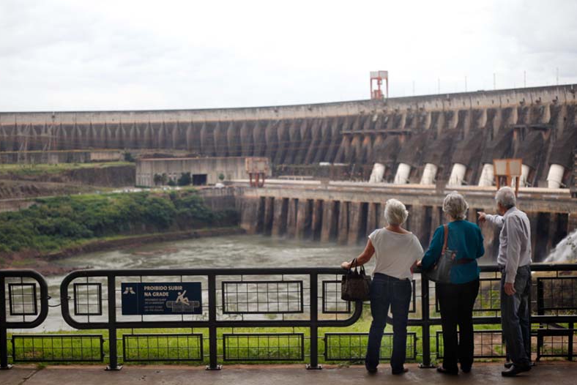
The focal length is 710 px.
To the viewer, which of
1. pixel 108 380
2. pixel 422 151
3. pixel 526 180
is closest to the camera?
pixel 108 380

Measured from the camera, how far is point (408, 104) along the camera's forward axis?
5648cm

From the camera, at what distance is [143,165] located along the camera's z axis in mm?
56546

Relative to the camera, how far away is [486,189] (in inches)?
1448

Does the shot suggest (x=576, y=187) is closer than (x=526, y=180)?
Yes

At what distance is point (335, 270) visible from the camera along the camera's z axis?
6.71 meters

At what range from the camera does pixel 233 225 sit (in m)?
48.0

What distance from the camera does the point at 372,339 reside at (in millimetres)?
6513

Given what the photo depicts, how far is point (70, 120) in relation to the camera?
214 feet

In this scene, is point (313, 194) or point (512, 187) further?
point (313, 194)

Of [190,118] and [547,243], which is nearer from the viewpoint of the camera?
[547,243]

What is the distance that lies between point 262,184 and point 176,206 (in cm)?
611

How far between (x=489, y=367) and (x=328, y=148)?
55623 millimetres

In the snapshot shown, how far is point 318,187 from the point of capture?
43464 millimetres

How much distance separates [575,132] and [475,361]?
38283 mm

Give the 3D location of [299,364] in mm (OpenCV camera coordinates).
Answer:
(109, 1659, 6855)

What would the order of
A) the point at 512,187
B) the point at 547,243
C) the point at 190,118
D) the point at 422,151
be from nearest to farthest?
the point at 547,243 < the point at 512,187 < the point at 422,151 < the point at 190,118

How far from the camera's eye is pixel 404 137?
54.3 m

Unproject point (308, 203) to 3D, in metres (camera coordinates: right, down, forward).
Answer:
(1.22, 0.69, 43.16)

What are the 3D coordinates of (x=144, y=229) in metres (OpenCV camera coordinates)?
(-8.89, 2.28, 44.00)

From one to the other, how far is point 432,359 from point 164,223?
3934cm

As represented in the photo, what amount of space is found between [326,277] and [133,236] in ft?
71.0

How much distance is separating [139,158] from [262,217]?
61.6 ft
